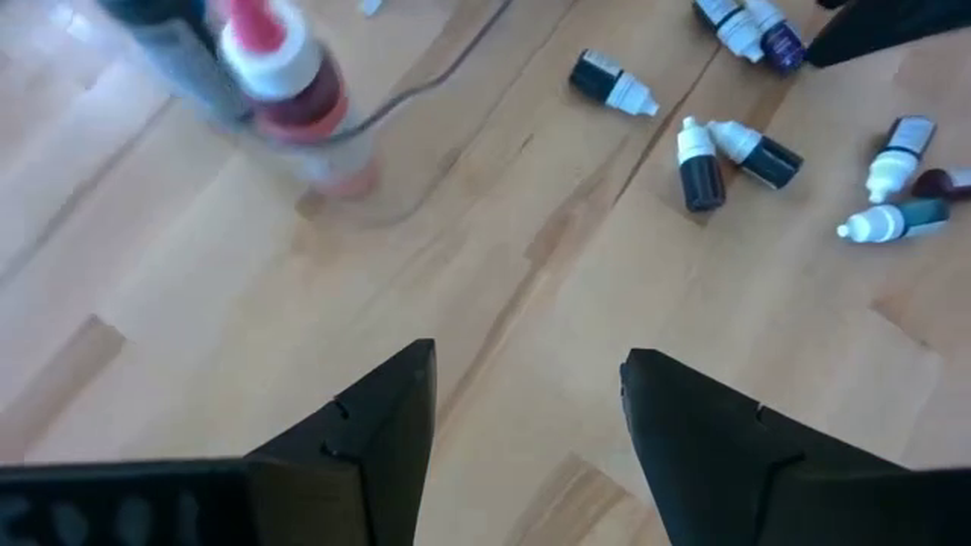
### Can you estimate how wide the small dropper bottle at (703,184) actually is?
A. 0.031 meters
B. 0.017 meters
B

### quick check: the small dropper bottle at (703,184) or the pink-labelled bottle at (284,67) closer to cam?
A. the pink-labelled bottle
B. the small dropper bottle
A

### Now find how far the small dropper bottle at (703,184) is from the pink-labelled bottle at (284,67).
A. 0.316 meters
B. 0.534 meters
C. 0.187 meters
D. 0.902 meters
C

